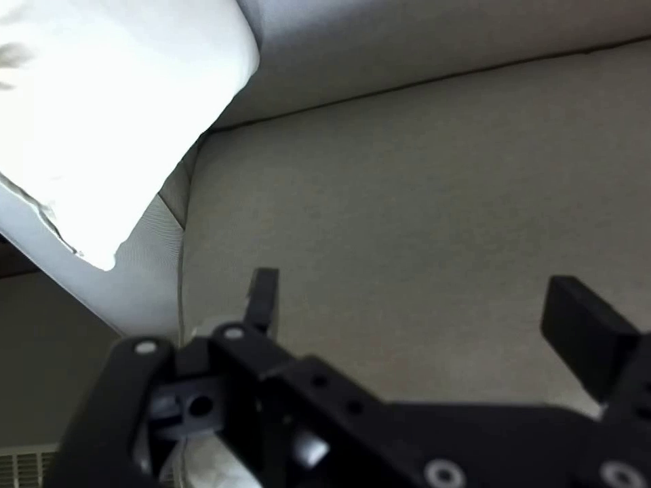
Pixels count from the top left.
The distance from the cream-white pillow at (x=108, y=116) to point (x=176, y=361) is 0.337 meters.
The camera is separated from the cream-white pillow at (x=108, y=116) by 0.389 meters.
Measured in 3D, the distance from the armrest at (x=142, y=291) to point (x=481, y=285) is 0.444 meters.
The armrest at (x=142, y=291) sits 0.652 meters from the camera.
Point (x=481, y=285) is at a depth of 0.407 meters.
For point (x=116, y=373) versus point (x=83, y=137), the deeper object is point (x=83, y=137).
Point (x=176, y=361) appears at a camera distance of 0.109 meters.
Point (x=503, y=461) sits 0.083 meters from the camera.
